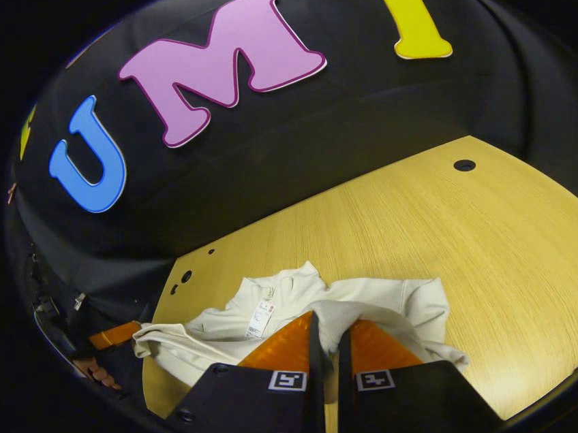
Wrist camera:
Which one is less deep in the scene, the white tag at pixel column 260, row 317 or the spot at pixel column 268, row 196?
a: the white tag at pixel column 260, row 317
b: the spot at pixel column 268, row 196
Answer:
a
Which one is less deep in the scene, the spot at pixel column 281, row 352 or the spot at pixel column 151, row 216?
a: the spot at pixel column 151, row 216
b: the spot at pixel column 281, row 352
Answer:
b
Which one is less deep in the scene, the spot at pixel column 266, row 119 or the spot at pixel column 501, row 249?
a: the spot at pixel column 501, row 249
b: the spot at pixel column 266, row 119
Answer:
a
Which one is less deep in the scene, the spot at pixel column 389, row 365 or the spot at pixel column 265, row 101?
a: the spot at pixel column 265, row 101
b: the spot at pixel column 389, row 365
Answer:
b
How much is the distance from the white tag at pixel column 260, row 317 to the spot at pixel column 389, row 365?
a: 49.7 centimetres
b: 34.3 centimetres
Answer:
b
